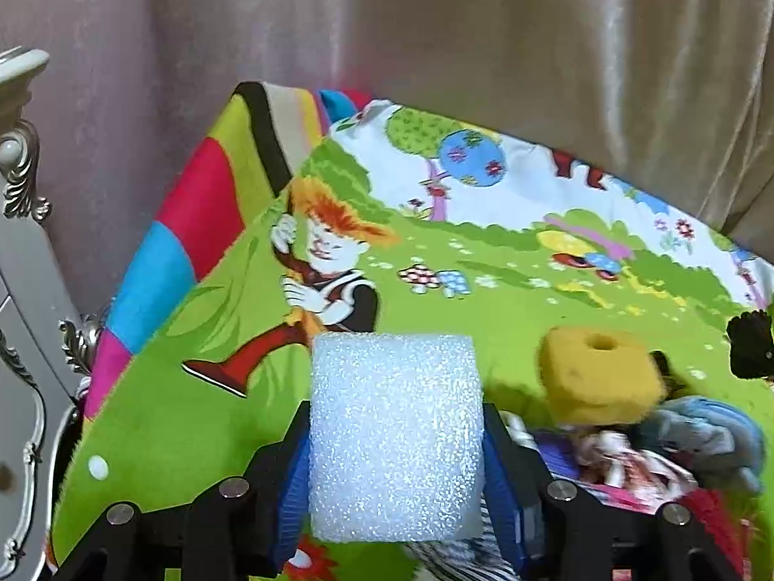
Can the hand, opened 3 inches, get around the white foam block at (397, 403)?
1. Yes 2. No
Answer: 1. Yes
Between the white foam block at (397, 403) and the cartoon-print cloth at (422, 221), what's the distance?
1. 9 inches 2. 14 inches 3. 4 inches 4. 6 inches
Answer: 2. 14 inches
